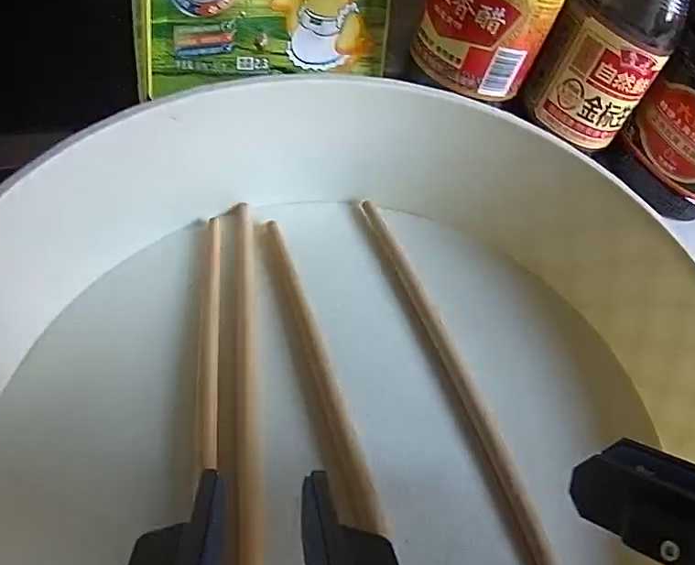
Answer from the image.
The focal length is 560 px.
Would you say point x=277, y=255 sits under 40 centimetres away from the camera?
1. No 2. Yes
2
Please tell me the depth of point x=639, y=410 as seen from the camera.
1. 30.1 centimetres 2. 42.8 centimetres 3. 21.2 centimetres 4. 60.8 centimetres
3
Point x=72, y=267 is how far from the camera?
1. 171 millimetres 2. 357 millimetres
1
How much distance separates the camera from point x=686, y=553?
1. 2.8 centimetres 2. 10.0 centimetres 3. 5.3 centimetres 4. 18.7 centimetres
2
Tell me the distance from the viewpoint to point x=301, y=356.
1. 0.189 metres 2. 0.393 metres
1
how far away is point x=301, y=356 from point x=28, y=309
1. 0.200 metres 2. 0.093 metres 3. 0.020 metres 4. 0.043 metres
2
